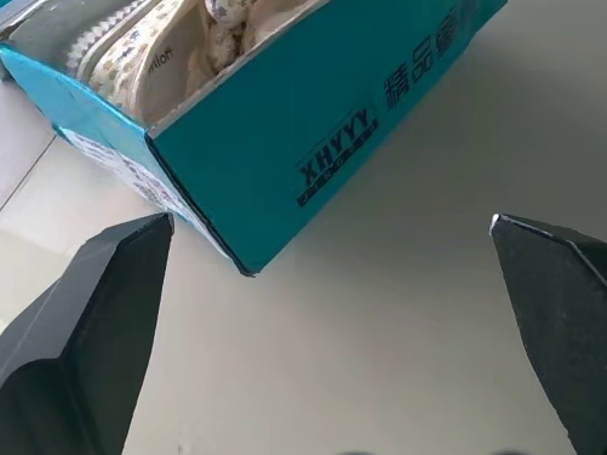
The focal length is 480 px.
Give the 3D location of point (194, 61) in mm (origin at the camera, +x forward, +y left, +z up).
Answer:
(189, 44, 67)

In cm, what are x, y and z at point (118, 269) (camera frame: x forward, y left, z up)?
(7.2, 2.8, -0.6)

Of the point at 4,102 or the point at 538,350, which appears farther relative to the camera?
the point at 4,102

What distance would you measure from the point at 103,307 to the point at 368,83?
152mm

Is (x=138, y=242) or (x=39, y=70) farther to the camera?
(x=39, y=70)

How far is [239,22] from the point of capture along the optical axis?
189mm

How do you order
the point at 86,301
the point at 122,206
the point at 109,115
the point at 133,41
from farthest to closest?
the point at 122,206, the point at 133,41, the point at 109,115, the point at 86,301

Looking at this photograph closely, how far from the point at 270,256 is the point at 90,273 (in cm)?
12.6

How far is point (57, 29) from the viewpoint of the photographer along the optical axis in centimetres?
19.7

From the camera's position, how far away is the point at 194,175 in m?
0.15

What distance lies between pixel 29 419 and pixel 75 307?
0.01 metres

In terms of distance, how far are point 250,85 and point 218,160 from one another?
0.083 ft

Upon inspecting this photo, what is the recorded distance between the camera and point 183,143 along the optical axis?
13.7 cm

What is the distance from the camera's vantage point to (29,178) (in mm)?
277

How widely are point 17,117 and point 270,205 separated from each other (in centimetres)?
21.7

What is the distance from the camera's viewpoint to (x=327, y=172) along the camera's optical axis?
198 mm

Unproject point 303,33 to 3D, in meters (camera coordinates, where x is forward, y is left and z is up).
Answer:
(0.149, 0.000, 0.062)

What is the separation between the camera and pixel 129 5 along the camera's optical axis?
0.663 feet

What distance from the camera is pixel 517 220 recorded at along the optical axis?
0.305ft

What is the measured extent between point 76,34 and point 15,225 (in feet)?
0.41

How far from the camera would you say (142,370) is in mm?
83

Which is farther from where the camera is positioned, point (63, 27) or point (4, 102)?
point (4, 102)

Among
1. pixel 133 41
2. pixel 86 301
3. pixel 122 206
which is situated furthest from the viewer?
pixel 122 206
